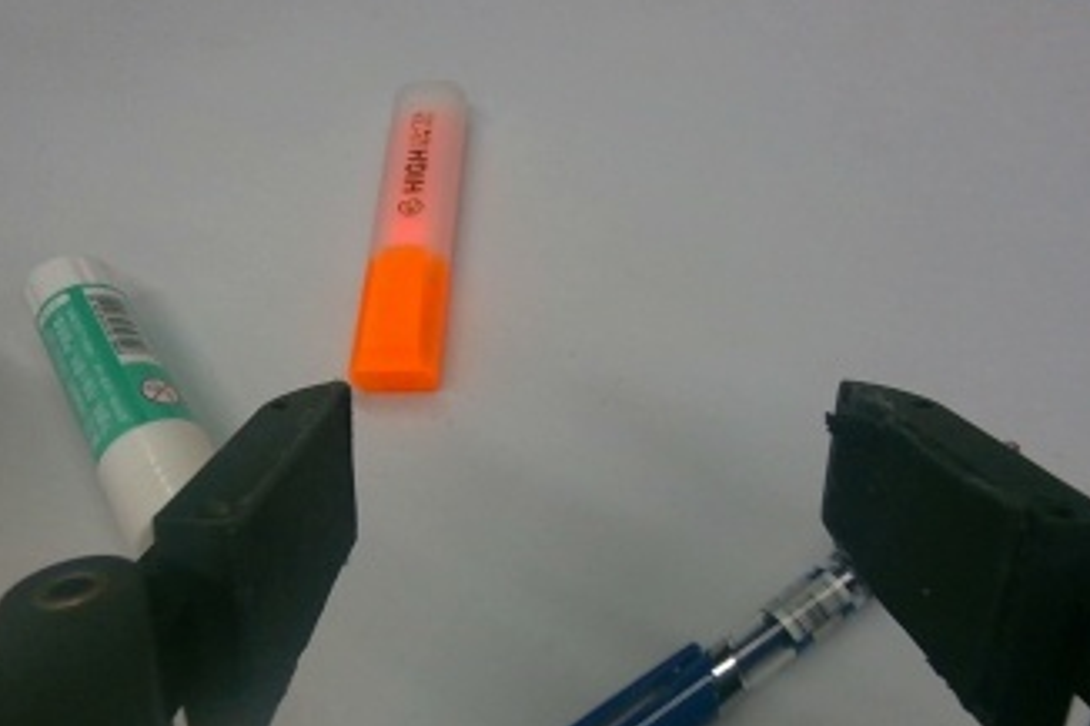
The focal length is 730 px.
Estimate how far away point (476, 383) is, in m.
0.199
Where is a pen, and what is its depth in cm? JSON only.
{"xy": [663, 707], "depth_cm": 14.2}
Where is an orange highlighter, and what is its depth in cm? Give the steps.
Pixel: (399, 342)
Edges: (376, 232), (452, 242)
Span in pixels = sqrt((452 - 376)**2 + (242 - 232)**2) = 77 px
True span ~ 2.2 cm
Distance from the camera = focal length * true span / span in pixels = 730 * 2.2 / 77 = 20.9 cm
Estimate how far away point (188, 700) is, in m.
0.068
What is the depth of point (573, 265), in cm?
21.8
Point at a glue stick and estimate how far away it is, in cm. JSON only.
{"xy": [148, 443], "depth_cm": 16.7}
